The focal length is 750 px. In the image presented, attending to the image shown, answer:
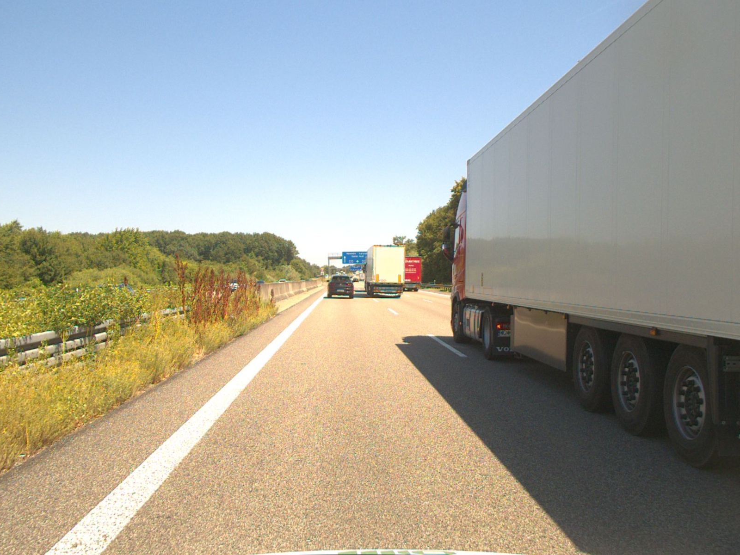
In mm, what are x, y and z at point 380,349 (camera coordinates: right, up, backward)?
(233, -1463, -15927)

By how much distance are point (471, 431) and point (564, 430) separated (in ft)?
3.06

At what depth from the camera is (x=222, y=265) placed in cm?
2390

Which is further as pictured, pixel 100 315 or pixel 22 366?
pixel 100 315

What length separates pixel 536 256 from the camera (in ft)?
36.1

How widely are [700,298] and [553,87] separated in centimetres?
494

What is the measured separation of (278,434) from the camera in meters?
7.24

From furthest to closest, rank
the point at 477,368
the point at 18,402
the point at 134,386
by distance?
the point at 477,368
the point at 134,386
the point at 18,402

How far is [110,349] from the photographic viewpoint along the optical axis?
38.0 feet

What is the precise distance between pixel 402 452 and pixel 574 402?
142 inches

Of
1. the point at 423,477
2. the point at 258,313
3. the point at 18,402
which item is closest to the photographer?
the point at 423,477

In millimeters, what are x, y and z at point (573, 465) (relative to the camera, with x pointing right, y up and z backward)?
(1679, -1480, -6199)

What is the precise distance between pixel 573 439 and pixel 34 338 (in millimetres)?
6735

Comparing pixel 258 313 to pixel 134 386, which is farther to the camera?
pixel 258 313

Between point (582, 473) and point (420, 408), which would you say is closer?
point (582, 473)

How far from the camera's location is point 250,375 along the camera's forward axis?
11430 mm

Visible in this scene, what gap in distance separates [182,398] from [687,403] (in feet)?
18.6

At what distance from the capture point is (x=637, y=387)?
24.8 ft

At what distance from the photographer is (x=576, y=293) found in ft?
29.9

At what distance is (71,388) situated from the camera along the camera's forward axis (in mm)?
7849

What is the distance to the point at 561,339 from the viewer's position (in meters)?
9.90

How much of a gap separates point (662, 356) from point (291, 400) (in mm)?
4349

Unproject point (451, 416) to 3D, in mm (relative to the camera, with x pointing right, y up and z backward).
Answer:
(893, -1452, -8241)
